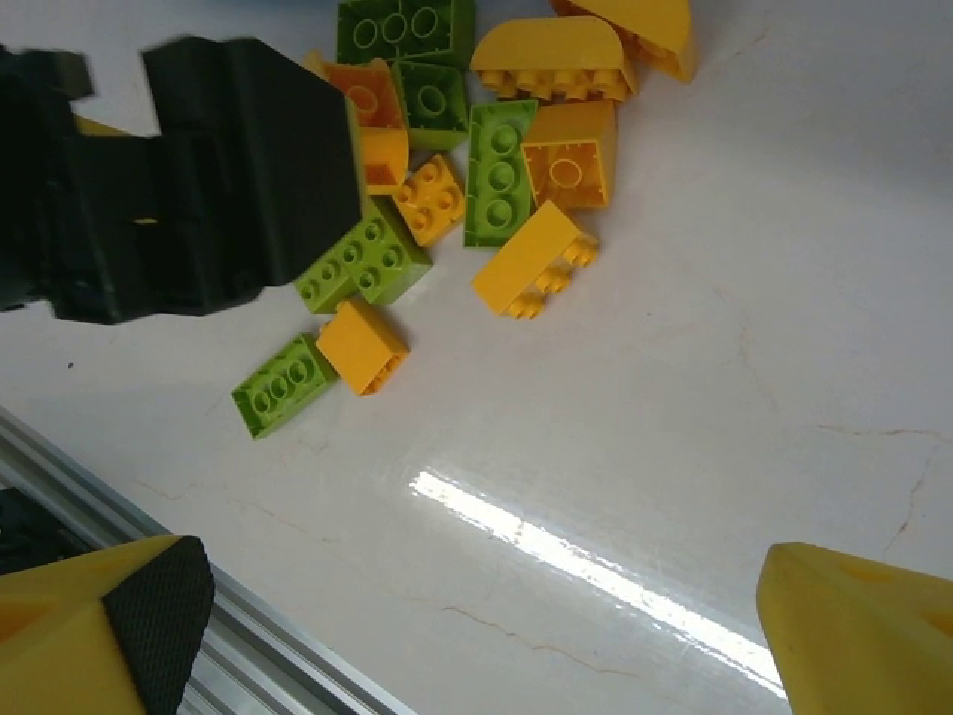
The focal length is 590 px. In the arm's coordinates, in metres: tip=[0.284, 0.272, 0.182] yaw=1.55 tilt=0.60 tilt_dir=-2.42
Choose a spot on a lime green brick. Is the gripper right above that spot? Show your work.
Lime green brick: at (295, 376)
Spot straight below the gripper: (646, 425)
Gap right in the picture ≈ -0.183 m
Gap up in the picture ≈ 0.015 m
Picture right, in the arm's axes = (cos(yaw), sin(yaw)) = (cos(1.55), sin(1.55)) = (0.021, 1.000)
Picture up, in the arm's axes = (-sin(yaw), cos(yaw)) = (-1.000, 0.021)
Move = gap right × picture right + gap up × picture up = -0.183 × (0.021, 1.000) + 0.015 × (-1.000, 0.021) = (-0.019, -0.183) m
New position = tip + move = (0.284, 0.272) + (-0.019, -0.183) = (0.265, 0.089) m
Distance to move = √((-0.019)² + (-0.183)²) = 0.184 m
Lined up (within 0.02 m)? 0.184 ≥ 0.02, so no
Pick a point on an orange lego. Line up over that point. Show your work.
Orange lego: at (428, 200)
Spot straight below the gripper: (646, 425)
Gap right in the picture ≈ -0.100 m
Gap up in the picture ≈ 0.101 m
Picture right, in the arm's axes = (cos(yaw), sin(yaw)) = (cos(1.55), sin(1.55)) = (0.021, 1.000)
Picture up, in the arm's axes = (-sin(yaw), cos(yaw)) = (-1.000, 0.021)
Move = gap right × picture right + gap up × picture up = -0.100 × (0.021, 1.000) + 0.101 × (-1.000, 0.021) = (-0.103, -0.098) m
New position = tip + move = (0.284, 0.272) + (-0.103, -0.098) = (0.181, 0.174) m
Distance to move = √((-0.103)² + (-0.098)²) = 0.142 m
Already lined up (within 0.02 m)? 0.142 ≥ 0.02, so no
